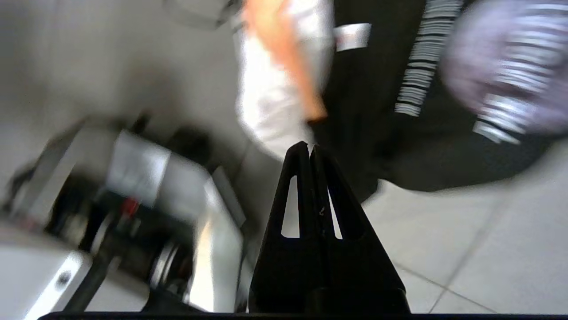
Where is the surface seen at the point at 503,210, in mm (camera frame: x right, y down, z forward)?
(505, 120, 670)

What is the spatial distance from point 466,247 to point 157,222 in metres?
0.71

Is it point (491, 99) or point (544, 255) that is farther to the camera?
point (544, 255)

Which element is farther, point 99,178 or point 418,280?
point 418,280

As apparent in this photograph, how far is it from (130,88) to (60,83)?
0.717 feet

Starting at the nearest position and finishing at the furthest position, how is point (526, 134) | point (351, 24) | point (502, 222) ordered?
point (526, 134) < point (351, 24) < point (502, 222)

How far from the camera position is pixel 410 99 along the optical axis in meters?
0.30

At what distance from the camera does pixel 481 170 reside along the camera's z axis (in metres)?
0.29

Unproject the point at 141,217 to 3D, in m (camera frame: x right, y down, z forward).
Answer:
(-0.270, 0.108, 0.530)

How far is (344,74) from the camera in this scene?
0.33 meters

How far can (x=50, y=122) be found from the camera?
824 millimetres

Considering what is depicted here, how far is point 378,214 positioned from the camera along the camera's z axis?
74.0 cm

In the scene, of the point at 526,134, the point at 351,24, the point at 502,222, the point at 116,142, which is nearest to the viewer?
the point at 526,134

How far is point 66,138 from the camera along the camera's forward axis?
1.732 feet

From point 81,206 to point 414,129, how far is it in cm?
58.1

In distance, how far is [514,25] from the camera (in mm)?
258

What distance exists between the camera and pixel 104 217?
535mm

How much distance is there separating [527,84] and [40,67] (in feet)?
3.48

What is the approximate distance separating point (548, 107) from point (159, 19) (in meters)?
0.77

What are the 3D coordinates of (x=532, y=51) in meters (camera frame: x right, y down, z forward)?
(0.213, -0.093, 0.251)

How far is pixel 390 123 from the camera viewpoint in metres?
0.32

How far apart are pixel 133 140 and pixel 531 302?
0.98 metres
